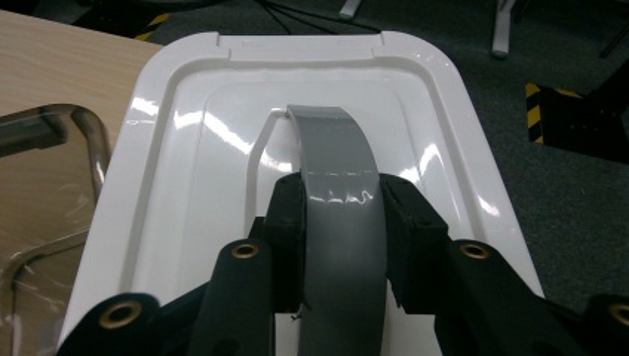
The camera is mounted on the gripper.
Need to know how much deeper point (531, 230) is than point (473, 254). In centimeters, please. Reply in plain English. 95.5 cm.
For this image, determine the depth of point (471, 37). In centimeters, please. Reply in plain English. About 157.3 cm.
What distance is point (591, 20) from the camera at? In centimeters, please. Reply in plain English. The camera is 172.8 cm from point (591, 20).
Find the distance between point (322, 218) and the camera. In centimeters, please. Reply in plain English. The camera is 8.4 cm from point (322, 218).
